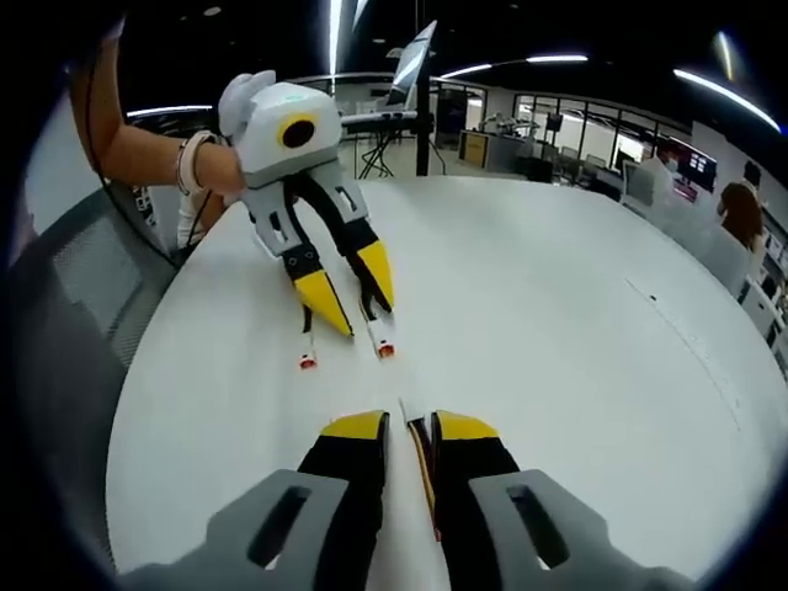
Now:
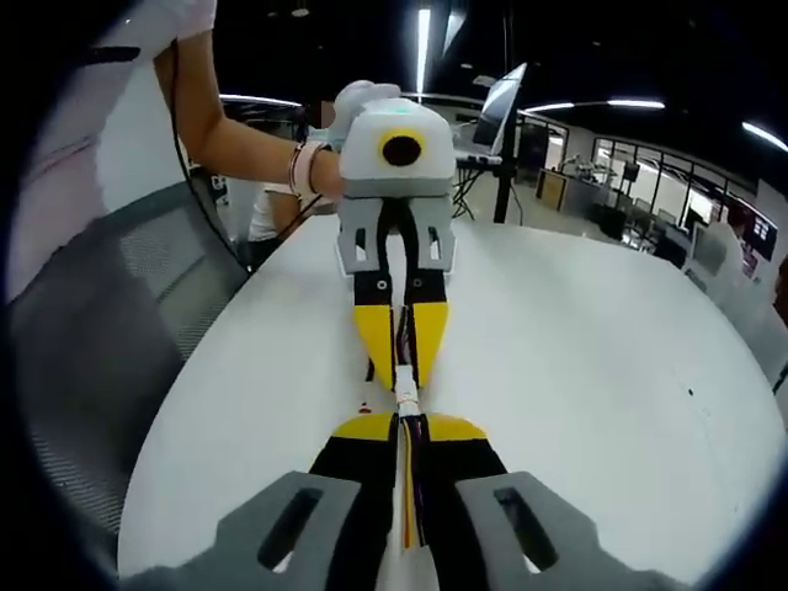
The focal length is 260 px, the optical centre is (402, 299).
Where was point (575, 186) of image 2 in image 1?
[498, 143]
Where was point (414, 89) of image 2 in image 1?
[327, 71]
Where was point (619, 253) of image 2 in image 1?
[552, 189]
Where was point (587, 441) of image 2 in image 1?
[563, 357]
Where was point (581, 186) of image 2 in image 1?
[504, 142]
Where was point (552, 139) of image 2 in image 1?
[470, 102]
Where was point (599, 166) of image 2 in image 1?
[520, 121]
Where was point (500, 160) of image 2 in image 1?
[415, 114]
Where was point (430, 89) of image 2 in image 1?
[343, 69]
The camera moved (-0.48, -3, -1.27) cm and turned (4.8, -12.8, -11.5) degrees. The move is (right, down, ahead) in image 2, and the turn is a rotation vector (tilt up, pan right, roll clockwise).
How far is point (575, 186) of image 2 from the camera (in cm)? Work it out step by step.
Same point in image 1: (498, 143)
Lens distortion: too large to triangulate
Depth by eye ≈ 350.0 cm
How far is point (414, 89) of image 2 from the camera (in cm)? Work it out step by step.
Same point in image 1: (327, 71)
Lens distortion: too large to triangulate
Depth by eye ≈ 440.6 cm
